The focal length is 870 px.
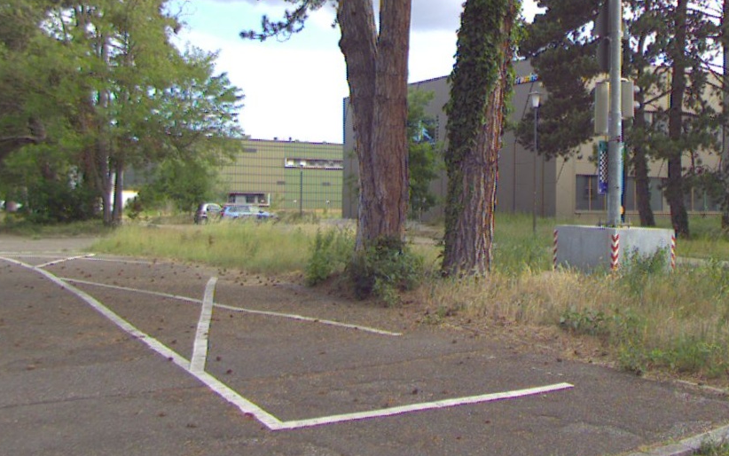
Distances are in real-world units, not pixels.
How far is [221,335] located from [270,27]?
10.8 meters

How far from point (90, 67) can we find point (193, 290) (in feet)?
104

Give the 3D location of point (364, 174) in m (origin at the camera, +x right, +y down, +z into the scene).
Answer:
(0.00, -0.75, 12.72)

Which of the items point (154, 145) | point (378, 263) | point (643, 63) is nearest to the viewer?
point (378, 263)

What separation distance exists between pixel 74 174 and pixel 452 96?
3328 cm

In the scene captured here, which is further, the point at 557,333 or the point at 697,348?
the point at 557,333

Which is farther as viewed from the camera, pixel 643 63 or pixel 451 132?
pixel 643 63

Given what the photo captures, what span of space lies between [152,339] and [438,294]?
382 centimetres

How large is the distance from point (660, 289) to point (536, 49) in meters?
25.9

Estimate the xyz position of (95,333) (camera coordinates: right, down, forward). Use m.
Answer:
(-2.63, 0.99, 8.79)

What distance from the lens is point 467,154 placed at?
12.3 metres

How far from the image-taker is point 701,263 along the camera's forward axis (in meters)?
11.5

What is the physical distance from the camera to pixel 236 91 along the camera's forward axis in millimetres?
40062

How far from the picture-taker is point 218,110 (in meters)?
40.3

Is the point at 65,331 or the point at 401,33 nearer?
the point at 65,331

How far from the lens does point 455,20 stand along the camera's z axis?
12.3 metres

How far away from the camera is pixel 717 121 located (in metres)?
35.0

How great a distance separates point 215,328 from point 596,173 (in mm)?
7968

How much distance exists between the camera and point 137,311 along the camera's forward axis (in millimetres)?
10031

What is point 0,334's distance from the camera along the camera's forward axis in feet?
28.5

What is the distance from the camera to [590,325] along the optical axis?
345 inches

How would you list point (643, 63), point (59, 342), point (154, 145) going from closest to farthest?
point (59, 342) → point (643, 63) → point (154, 145)

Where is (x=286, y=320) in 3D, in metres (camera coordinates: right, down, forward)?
(-0.83, 0.96, 9.52)
